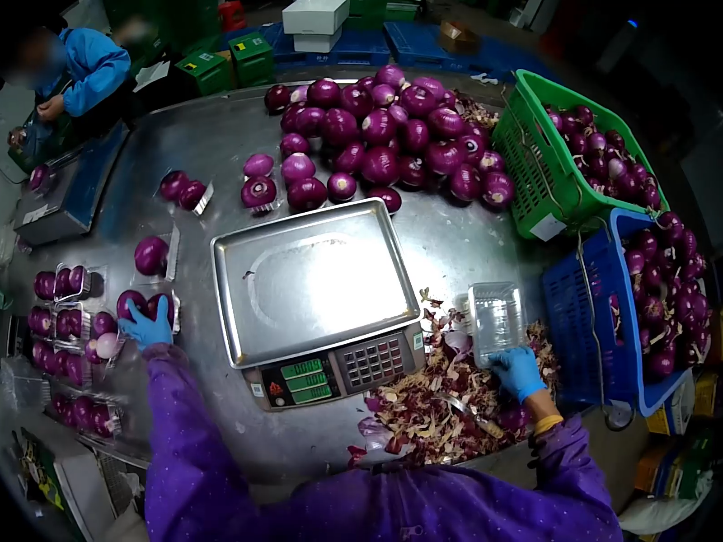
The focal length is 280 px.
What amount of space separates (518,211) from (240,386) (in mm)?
801

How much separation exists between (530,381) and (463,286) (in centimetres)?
27.3

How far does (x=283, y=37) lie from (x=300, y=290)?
293.2 cm

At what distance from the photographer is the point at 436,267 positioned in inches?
24.58

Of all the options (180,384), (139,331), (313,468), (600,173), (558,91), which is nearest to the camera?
(180,384)

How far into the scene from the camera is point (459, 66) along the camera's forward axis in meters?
2.15

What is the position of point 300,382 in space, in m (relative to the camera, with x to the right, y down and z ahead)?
(-0.111, 0.203, 0.472)

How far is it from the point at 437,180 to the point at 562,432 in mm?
650

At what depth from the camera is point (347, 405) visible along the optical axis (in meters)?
0.51

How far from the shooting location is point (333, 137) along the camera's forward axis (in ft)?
1.85

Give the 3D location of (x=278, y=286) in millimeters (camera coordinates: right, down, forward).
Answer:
(-141, 27, 463)

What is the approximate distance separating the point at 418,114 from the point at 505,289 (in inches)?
18.92

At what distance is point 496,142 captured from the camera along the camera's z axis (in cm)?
71.2

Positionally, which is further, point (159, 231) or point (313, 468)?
point (159, 231)

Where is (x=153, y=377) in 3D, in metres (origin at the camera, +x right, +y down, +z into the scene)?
(-0.352, 0.180, 0.348)

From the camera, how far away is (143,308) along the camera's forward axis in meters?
0.44

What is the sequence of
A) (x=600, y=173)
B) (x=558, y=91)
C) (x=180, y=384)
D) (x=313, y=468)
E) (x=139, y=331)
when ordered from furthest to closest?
(x=600, y=173), (x=558, y=91), (x=313, y=468), (x=139, y=331), (x=180, y=384)

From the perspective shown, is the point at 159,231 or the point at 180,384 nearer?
the point at 180,384

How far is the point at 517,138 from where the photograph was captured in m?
0.60

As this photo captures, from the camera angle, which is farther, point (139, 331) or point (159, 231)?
point (159, 231)

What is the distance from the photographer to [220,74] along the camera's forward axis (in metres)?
1.16

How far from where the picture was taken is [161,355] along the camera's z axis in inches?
14.40

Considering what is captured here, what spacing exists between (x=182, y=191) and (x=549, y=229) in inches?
34.15
